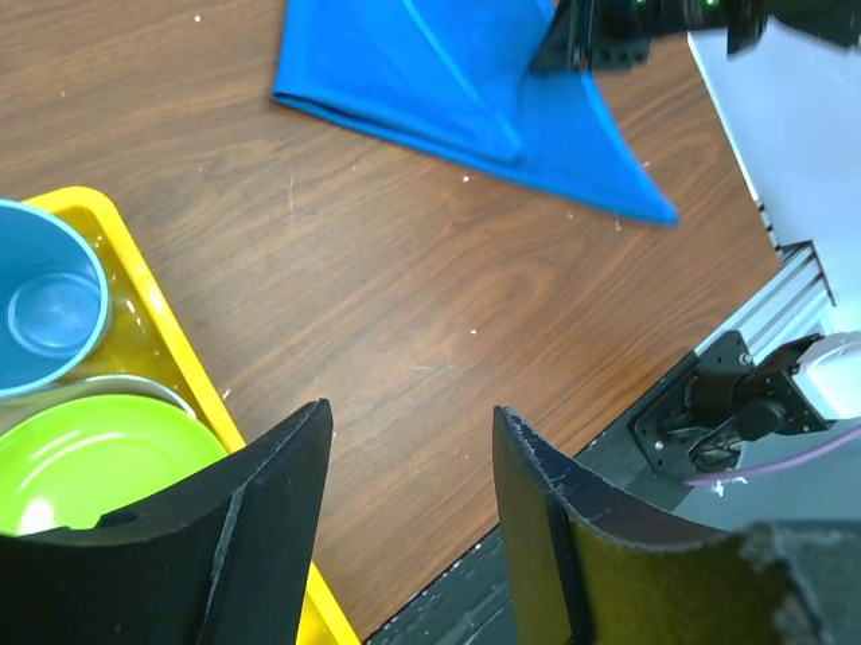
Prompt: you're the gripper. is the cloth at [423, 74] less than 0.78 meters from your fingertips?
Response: Yes.

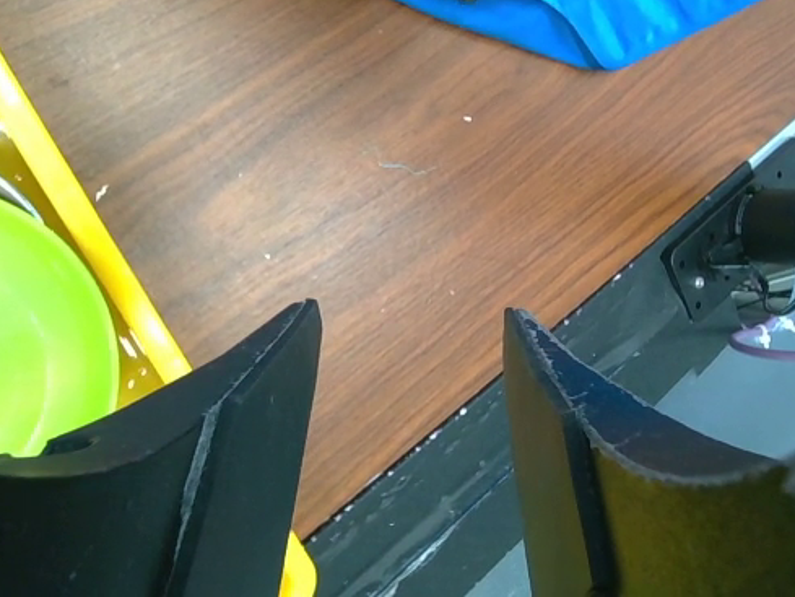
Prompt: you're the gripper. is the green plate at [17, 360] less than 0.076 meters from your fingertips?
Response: No.

